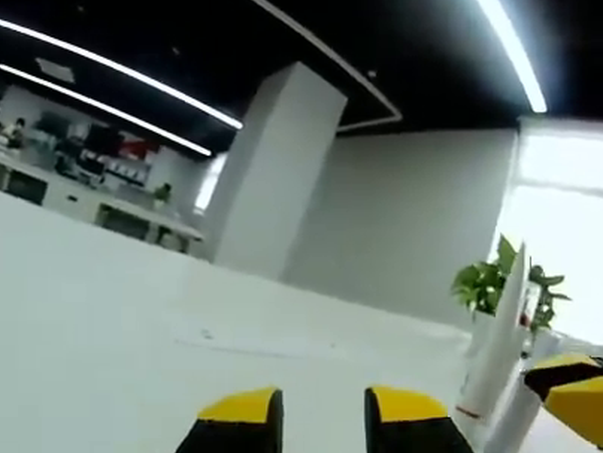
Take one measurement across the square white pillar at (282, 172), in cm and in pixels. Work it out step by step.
Actual size: about 89.4 cm
Endpoints: (228, 152), (314, 184)
Apparent size = sqrt((314 - 228)^2 + (184 - 152)^2) = 92 px
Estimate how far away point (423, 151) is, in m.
3.07
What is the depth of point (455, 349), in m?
0.81
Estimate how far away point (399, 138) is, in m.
3.38
